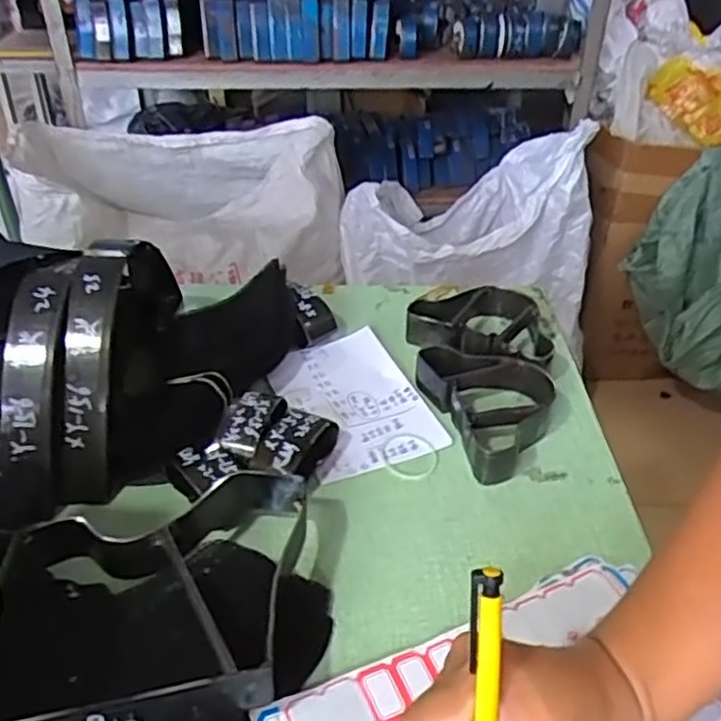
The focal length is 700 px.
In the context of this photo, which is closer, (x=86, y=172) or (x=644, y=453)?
(x=86, y=172)

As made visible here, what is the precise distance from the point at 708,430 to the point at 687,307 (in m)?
0.389

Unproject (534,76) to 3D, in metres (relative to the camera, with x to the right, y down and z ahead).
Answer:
(0.360, -0.586, 1.454)

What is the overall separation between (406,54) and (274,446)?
1.202 metres

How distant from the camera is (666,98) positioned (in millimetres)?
1454

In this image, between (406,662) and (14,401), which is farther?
(14,401)

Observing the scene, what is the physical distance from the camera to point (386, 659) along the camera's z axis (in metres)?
0.374

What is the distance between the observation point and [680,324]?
1.402 meters

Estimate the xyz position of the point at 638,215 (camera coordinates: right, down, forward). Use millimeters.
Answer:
(586, -305, 1482)

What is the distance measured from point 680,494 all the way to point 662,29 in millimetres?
1013

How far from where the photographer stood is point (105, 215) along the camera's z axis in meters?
1.145

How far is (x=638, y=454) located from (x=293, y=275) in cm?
88.1

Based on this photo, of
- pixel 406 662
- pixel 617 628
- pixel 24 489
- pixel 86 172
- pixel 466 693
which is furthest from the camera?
pixel 86 172

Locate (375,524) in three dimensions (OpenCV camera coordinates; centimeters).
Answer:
(0.9, 10.6, 45.6)

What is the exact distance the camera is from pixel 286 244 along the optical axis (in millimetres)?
1310

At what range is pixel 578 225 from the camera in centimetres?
136.1

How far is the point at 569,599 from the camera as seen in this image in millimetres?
397

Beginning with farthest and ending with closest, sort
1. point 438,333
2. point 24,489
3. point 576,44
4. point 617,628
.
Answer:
point 576,44, point 438,333, point 24,489, point 617,628

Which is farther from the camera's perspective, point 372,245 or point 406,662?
point 372,245

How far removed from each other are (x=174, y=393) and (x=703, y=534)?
35.2 cm

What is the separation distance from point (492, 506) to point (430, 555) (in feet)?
0.202

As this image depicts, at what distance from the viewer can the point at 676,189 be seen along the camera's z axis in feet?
4.564

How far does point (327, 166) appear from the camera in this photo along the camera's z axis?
1350mm
